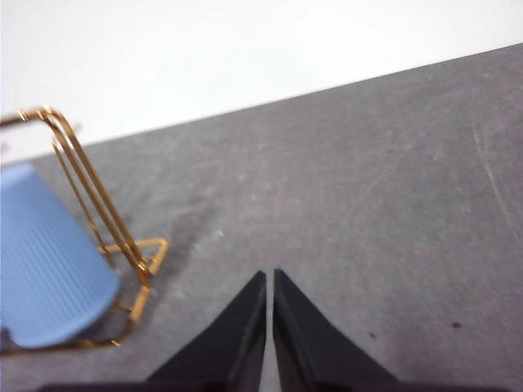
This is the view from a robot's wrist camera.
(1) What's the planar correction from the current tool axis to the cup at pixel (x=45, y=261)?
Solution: left: 6 inches; down: 2 inches
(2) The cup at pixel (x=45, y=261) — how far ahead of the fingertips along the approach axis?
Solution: about 4 inches
